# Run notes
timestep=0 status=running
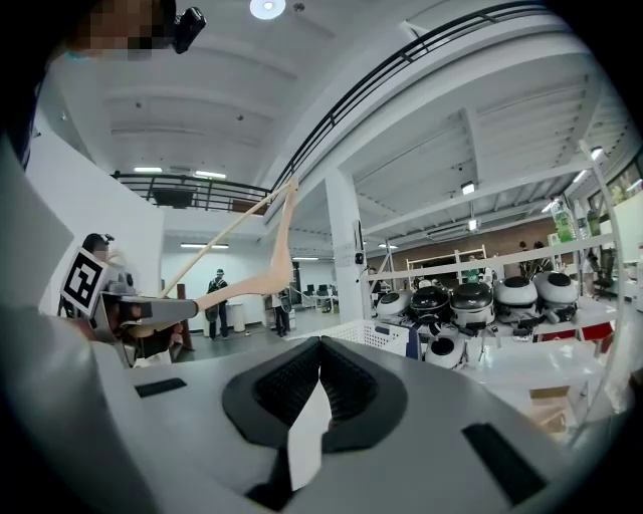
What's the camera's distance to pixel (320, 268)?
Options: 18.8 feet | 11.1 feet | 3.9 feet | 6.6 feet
18.8 feet
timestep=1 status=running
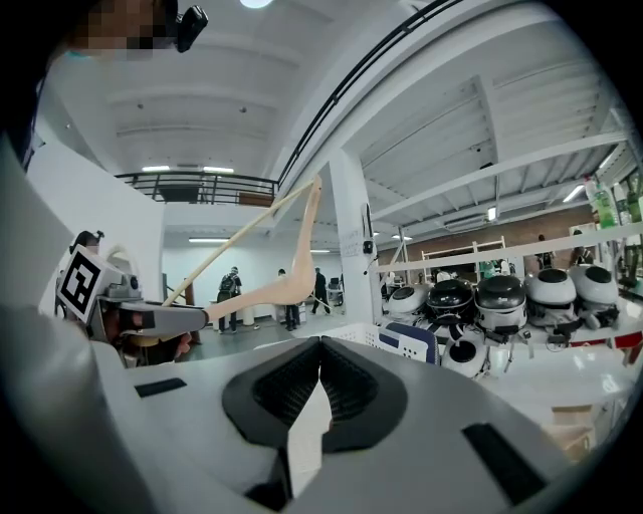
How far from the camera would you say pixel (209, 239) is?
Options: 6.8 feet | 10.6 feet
10.6 feet
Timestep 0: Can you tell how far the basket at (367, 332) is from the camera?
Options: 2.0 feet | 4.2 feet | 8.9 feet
2.0 feet
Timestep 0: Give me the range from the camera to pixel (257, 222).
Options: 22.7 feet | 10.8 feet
10.8 feet
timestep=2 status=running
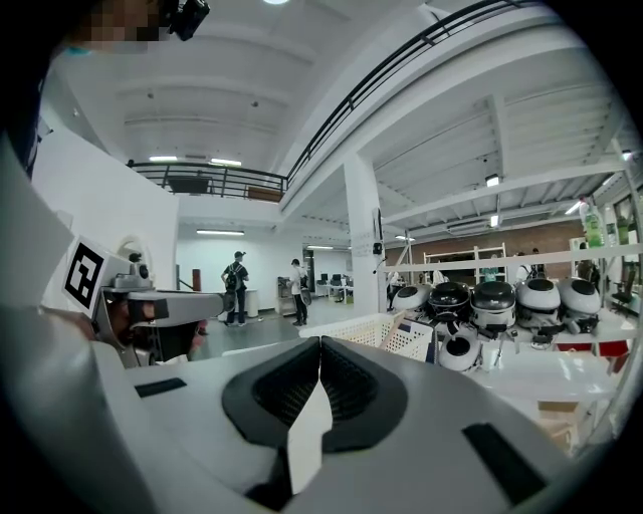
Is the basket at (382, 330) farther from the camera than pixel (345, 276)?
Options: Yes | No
No
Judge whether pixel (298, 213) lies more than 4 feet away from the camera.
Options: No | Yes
Yes
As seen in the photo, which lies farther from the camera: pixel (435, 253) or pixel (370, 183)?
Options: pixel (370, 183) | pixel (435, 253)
pixel (435, 253)
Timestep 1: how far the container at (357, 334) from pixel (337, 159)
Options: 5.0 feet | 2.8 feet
5.0 feet
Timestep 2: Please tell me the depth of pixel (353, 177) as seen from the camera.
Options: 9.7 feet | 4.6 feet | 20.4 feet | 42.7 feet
4.6 feet
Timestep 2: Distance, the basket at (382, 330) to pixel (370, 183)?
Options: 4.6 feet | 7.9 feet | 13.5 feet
4.6 feet
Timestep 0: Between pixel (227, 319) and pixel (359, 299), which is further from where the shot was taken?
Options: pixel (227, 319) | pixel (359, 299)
pixel (227, 319)
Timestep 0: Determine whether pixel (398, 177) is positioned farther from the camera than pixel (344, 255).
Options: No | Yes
Yes
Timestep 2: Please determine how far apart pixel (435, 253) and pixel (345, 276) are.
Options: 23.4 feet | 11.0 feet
11.0 feet
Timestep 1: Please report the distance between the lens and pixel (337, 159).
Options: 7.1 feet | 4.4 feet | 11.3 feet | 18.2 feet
4.4 feet
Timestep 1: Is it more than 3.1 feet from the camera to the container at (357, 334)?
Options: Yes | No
No
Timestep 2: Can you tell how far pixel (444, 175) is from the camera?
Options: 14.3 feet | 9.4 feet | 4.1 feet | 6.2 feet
6.2 feet
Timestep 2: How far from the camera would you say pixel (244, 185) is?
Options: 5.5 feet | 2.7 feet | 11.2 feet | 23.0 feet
11.2 feet
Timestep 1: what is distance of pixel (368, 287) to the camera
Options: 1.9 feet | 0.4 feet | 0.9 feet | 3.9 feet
3.9 feet
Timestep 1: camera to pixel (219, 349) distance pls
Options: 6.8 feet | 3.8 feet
6.8 feet
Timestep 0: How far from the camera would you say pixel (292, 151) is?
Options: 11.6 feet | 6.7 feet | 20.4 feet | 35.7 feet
11.6 feet
